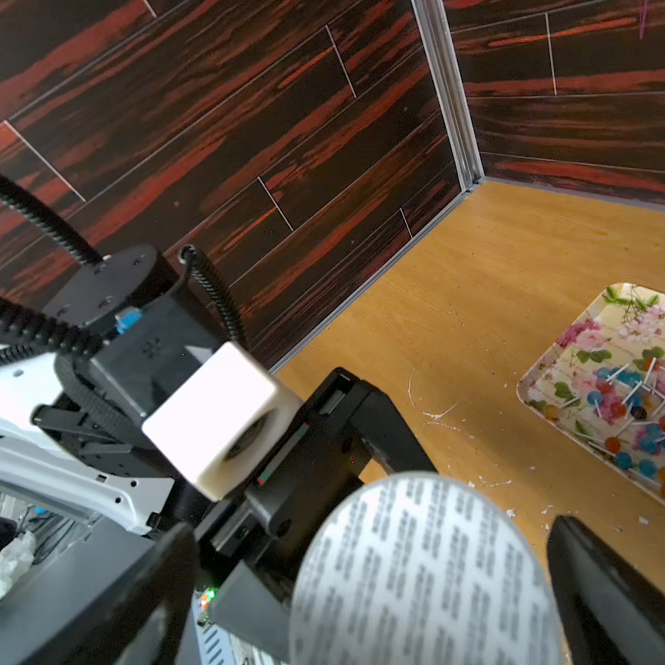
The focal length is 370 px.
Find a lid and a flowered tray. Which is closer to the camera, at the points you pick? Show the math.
Lid: pixel (421, 569), depth: about 7.6 cm
Flowered tray: pixel (541, 368), depth: about 47.5 cm
Depths: 7.6 < 47.5
Closer to the camera: lid
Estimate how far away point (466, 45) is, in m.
0.665
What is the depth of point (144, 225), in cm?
58.8
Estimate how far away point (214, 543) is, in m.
0.153
